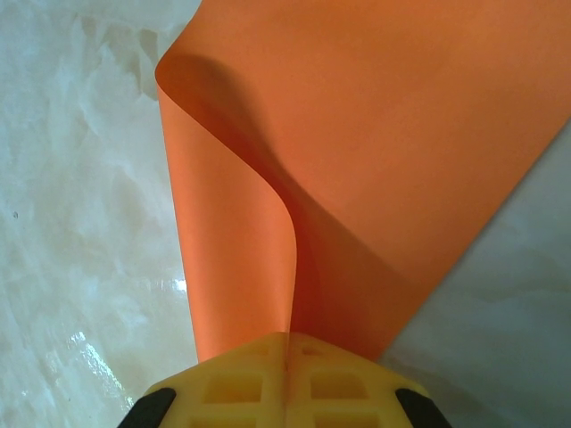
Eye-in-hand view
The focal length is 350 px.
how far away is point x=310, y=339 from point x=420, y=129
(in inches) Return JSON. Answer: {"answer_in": 2.1}
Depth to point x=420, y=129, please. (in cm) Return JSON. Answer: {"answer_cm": 7.4}
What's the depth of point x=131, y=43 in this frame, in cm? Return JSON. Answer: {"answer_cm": 12.0}
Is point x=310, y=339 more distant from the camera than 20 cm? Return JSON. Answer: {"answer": false}
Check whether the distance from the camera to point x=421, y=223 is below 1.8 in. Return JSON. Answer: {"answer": false}
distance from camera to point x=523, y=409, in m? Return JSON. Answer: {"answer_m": 0.069}
